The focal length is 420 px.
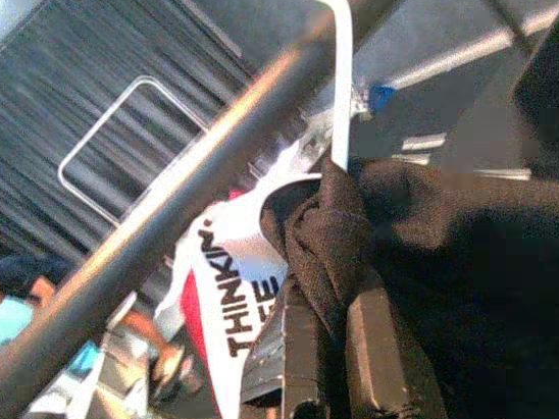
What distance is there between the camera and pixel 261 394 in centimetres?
6.5

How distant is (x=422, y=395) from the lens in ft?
0.202

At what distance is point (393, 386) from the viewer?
0.061m

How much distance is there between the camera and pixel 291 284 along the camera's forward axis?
0.258 feet

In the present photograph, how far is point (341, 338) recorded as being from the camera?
7.2 cm

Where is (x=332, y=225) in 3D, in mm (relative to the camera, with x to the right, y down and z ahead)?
(10, 3, 78)

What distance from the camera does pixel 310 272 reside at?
7.5 centimetres

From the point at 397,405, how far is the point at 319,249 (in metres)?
0.029

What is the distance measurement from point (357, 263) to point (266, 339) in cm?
2.1

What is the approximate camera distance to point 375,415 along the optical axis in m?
0.059

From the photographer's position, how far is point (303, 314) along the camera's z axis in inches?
2.85

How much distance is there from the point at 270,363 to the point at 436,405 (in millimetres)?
26

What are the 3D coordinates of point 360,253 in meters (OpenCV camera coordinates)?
(0.015, 0.008, 0.077)

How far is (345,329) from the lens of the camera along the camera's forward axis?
2.80 inches

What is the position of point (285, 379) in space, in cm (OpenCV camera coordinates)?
(0.1, 2.6, 6.3)
